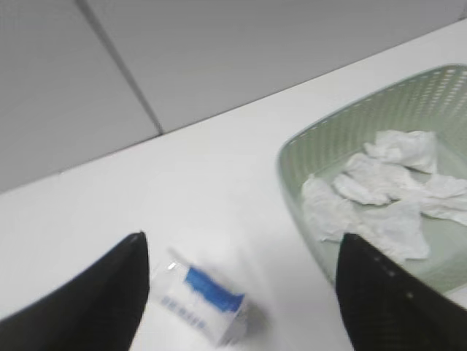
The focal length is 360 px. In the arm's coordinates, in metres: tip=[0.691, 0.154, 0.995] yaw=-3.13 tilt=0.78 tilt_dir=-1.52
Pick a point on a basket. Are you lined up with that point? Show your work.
Basket: pixel (428, 102)
Spot straight below the gripper: (245, 292)
Error right in the picture ≈ 0.171 m
Error up in the picture ≈ 0.175 m
Picture right, in the arm's axes = (cos(yaw), sin(yaw)) = (cos(-3.13), sin(-3.13)) = (-1.000, -0.012)
Picture up, in the arm's axes = (-sin(yaw), cos(yaw)) = (0.012, -1.000)
Move = error right × picture right + error up × picture up = 0.171 × (-1.000, -0.012) + 0.175 × (0.012, -1.000) = (-0.169, -0.177) m
Goal = tip + move = (0.691, 0.154) + (-0.169, -0.177) = (0.522, -0.023) m
Length of the move = √((-0.169)² + (-0.177)²) = 0.245 m
Lined up (within 0.02 m)? 0.245 ≥ 0.02, so no
